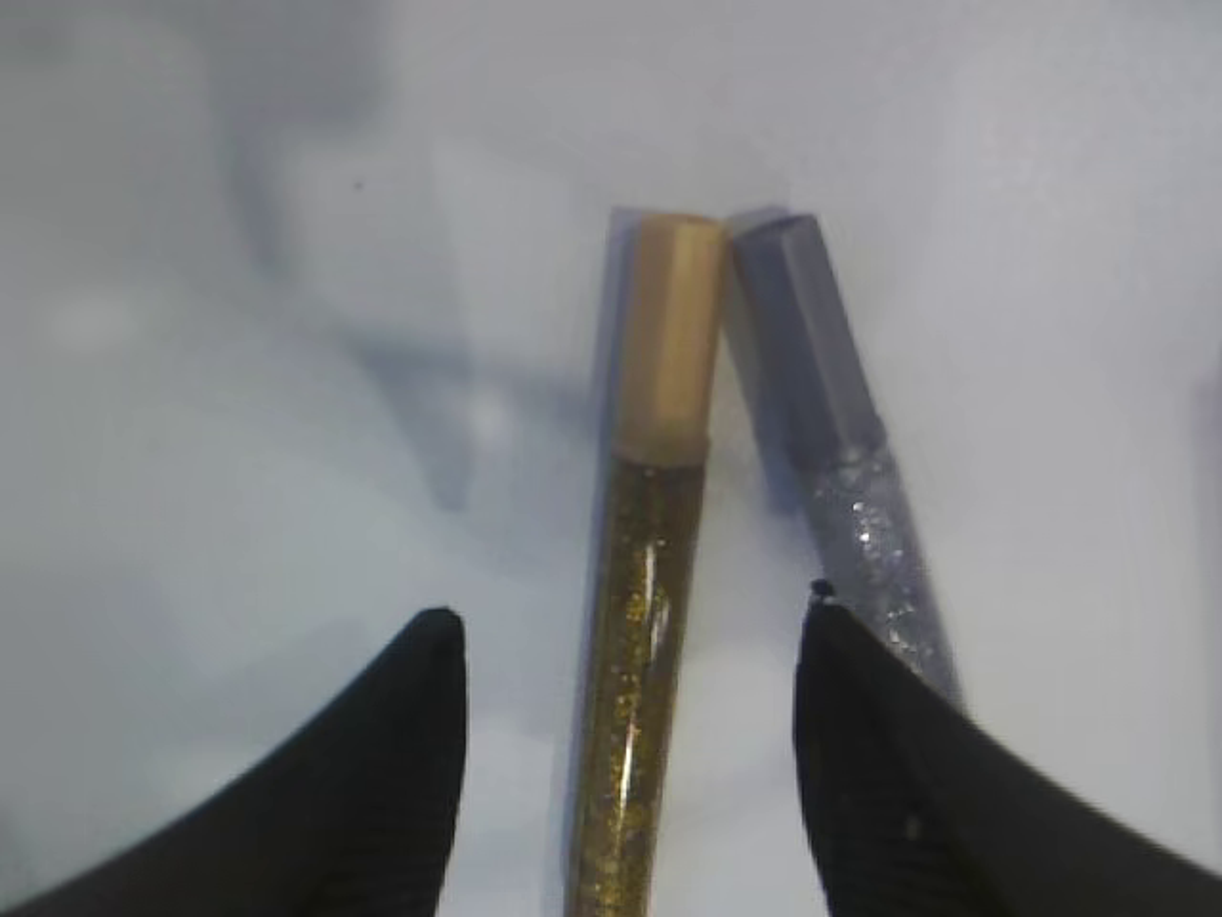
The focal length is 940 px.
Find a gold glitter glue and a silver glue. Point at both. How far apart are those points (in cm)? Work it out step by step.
Gold glitter glue: pixel (650, 572), depth ≈ 13.2 cm
Silver glue: pixel (823, 411), depth ≈ 12.5 cm
Difference across the image ≈ 3.2 cm
Depth difference = 13.2 − 12.5 = 0.7 cm
Distance = √(difference across the image² + depth difference²) = √(3.2² + 0.7²) = 3.3 cm
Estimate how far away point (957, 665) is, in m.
0.147
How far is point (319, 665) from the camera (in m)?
0.151
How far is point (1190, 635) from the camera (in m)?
0.145
